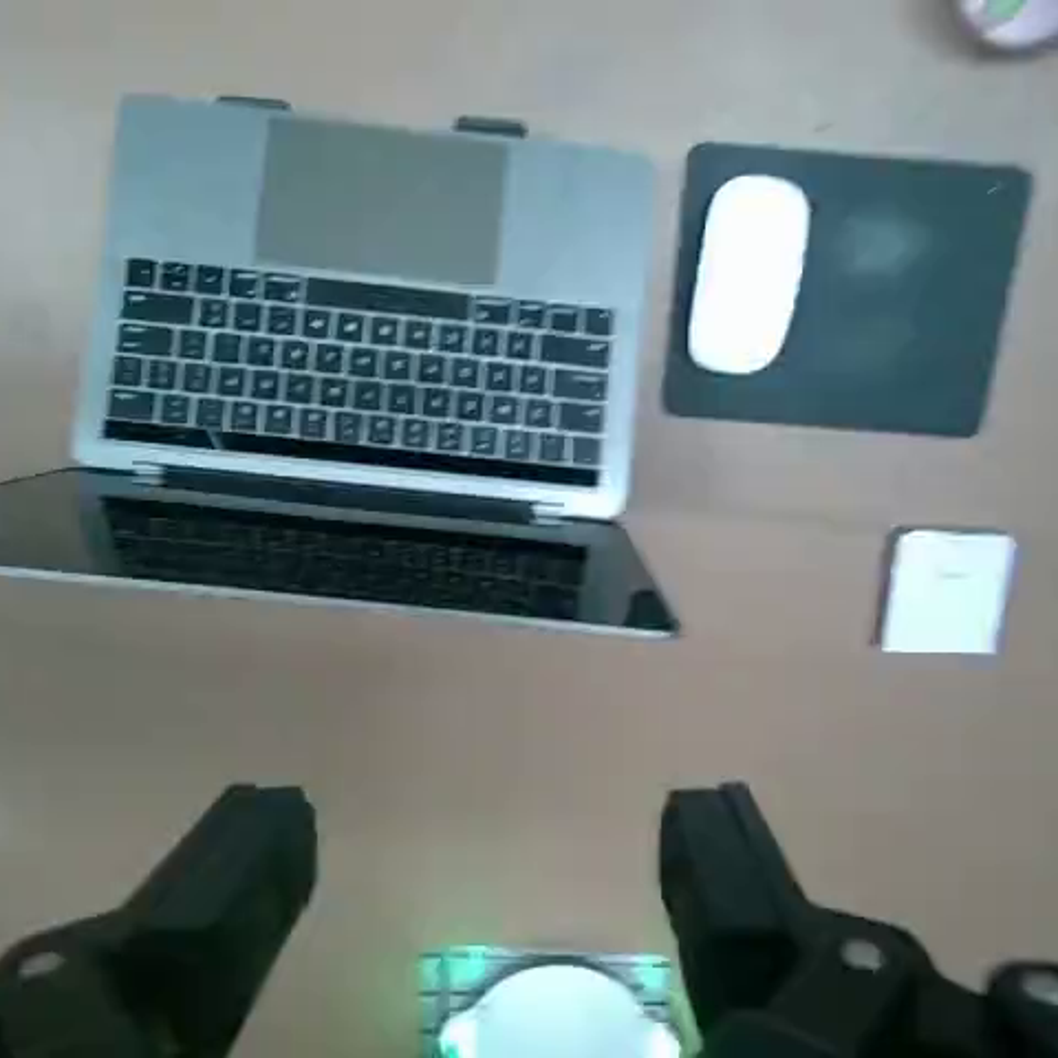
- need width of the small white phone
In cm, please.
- 8.4 cm.
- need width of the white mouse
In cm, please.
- 6.1 cm.
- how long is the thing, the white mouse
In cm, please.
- 11.4 cm.
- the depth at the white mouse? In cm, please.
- 49.8 cm.
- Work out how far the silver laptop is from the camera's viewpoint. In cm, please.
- 47.4 cm.
